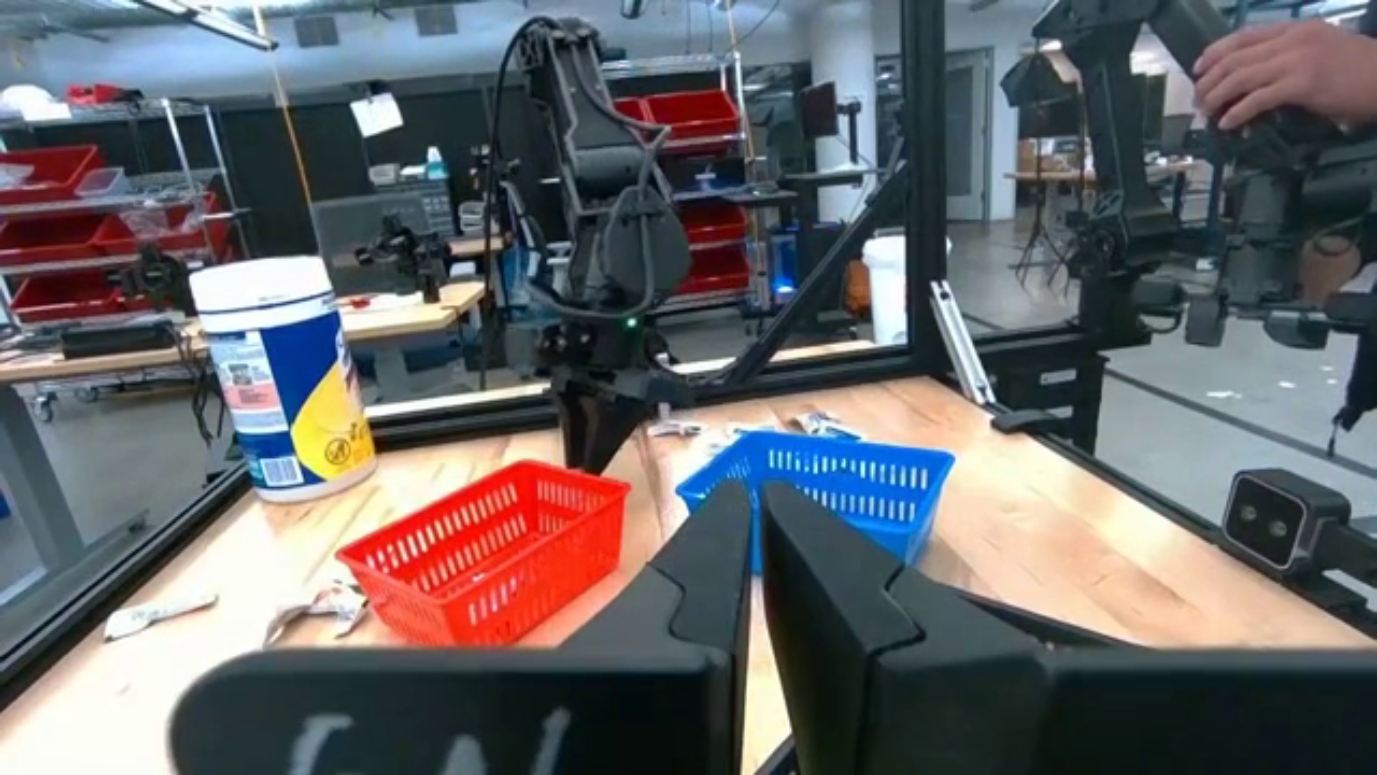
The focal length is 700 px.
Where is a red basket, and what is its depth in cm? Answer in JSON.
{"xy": [465, 590], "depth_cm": 36.6}
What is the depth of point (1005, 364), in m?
0.767
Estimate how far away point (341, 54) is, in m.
3.511
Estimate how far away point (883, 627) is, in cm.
6.2
